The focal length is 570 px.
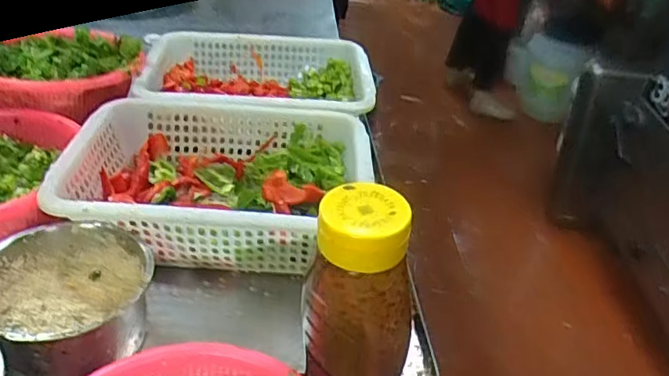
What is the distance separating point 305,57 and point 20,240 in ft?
1.644

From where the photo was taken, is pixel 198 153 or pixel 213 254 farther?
pixel 198 153

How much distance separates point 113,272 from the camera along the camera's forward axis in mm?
510

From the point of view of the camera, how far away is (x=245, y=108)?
674mm

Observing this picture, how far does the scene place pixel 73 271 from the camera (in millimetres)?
501

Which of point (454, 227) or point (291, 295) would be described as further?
point (454, 227)

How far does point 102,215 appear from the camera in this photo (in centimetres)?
48.3

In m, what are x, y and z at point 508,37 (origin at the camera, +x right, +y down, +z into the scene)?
(0.756, -0.654, 2.459)

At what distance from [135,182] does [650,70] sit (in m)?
1.792

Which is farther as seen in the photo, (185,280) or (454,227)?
(454,227)

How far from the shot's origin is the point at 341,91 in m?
0.822

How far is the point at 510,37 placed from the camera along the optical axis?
250.5 centimetres

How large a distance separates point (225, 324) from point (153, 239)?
0.340 feet

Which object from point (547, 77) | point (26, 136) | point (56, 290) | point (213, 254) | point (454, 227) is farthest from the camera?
point (547, 77)

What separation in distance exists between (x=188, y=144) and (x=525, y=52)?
2.203m

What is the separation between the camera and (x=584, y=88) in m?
1.883

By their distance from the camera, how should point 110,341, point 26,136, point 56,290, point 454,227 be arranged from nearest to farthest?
point 110,341 → point 56,290 → point 26,136 → point 454,227

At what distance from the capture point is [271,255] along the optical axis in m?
0.542

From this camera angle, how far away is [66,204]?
474 millimetres

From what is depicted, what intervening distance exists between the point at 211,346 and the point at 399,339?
0.450ft

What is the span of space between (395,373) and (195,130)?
389 millimetres

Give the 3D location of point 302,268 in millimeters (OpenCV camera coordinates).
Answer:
(-31, 79, 556)

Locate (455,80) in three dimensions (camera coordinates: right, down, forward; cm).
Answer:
(52.2, -46.5, 244.5)
